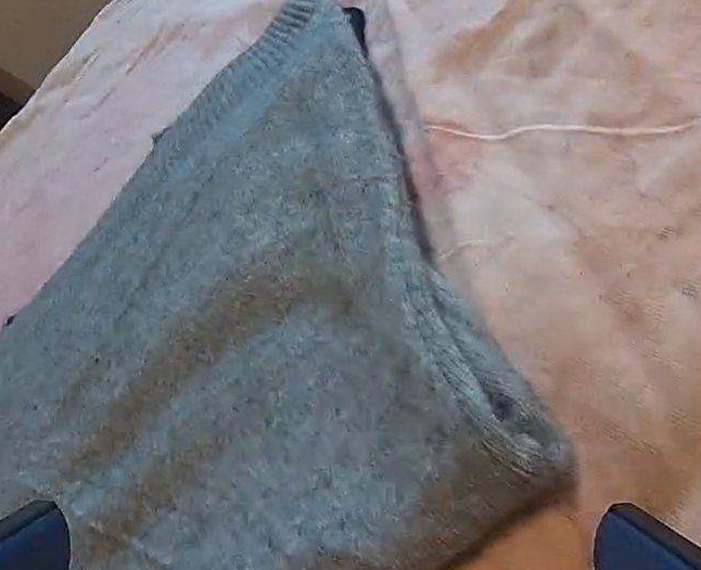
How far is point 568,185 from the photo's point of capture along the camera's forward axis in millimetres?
181

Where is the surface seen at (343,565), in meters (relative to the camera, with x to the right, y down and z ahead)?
(-0.001, 0.060, 0.166)

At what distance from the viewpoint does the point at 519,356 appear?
0.168 meters

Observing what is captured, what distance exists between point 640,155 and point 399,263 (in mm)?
63

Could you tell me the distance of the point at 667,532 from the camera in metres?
0.113

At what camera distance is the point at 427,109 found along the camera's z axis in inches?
9.41

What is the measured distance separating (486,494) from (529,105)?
103mm

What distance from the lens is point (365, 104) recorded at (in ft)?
0.823

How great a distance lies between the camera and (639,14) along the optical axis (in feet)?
0.608

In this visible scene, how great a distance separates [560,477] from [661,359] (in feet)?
0.095

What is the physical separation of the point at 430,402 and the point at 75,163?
1.429ft

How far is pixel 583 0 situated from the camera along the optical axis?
0.669ft

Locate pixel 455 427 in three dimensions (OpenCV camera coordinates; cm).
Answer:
(2.1, 2.8, 15.9)

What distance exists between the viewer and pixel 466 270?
0.192m

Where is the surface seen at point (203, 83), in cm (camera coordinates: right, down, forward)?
(-7.7, -10.7, 41.5)

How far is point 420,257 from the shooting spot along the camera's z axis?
199mm
